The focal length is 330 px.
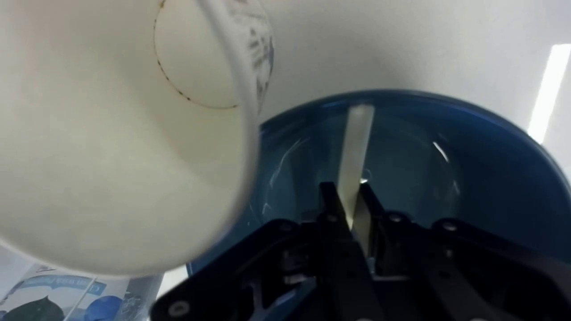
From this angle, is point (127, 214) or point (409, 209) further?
point (409, 209)

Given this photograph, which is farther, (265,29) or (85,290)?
(85,290)

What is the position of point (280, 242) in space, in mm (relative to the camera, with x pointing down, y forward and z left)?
(27, 111, 3)

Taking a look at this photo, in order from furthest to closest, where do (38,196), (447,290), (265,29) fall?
(265,29), (38,196), (447,290)

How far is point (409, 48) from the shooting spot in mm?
169

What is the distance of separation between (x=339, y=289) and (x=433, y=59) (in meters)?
0.14

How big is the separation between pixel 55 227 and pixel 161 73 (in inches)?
4.12

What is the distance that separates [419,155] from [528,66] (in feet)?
0.23

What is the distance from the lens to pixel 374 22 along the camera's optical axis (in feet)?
0.54

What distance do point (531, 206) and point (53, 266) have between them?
0.19 metres

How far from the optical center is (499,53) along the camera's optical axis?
167mm

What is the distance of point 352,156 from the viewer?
0.516ft

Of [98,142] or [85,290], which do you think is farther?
[85,290]

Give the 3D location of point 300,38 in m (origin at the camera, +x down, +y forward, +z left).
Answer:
(-0.065, 0.171, -0.007)

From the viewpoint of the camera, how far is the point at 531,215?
0.15 metres

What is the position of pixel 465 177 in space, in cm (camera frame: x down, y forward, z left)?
(0.8, 17.3, -9.4)

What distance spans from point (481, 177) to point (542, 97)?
0.06 metres

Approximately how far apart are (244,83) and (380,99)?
0.10 meters

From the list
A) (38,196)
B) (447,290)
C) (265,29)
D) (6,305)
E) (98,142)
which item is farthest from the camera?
(6,305)

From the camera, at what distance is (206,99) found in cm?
19.1

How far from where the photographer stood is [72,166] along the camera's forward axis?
0.12 m

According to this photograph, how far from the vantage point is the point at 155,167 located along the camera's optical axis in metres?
0.14

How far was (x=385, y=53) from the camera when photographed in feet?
0.56
